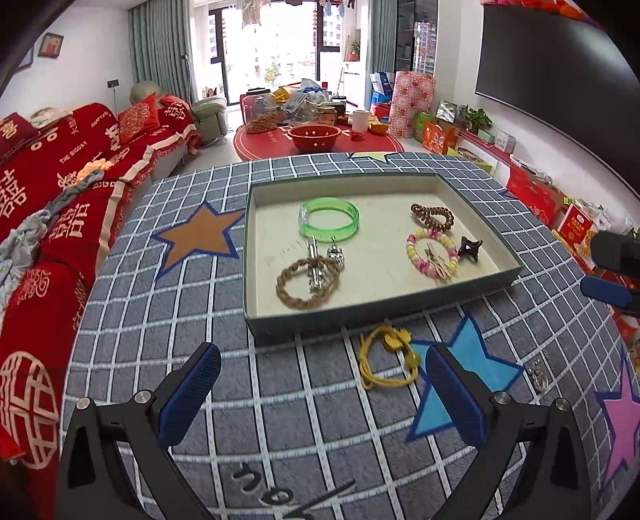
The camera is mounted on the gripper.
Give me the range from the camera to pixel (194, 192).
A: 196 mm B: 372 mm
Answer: B: 372 mm
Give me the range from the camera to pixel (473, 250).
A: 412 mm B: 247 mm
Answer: B: 247 mm
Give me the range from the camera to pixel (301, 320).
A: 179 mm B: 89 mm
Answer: A: 179 mm
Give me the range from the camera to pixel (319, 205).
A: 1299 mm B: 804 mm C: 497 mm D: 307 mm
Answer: D: 307 mm
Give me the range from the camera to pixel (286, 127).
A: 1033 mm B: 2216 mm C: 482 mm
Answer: A: 1033 mm
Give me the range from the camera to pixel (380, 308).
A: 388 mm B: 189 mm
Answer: B: 189 mm
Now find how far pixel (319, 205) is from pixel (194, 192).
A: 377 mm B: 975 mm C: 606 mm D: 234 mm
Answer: D: 234 mm
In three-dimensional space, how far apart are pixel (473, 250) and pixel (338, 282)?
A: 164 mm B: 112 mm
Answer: A: 164 mm
